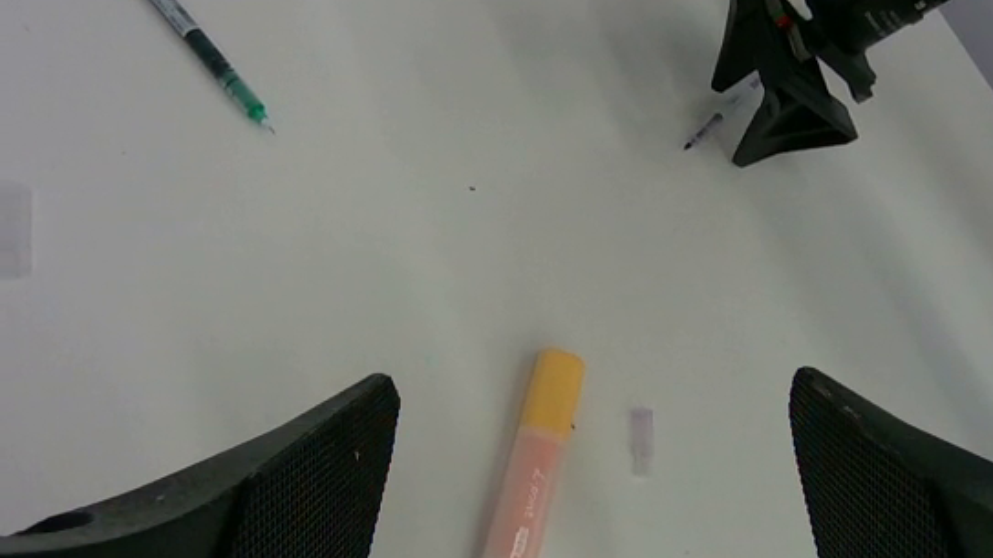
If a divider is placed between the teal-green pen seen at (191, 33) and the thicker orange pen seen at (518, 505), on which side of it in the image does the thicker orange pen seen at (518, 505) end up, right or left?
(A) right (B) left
(A) right

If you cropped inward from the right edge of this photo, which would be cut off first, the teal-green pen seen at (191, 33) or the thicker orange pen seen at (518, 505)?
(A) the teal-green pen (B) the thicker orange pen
(B) the thicker orange pen

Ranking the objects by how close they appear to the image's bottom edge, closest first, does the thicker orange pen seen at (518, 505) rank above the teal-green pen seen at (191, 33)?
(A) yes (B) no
(A) yes

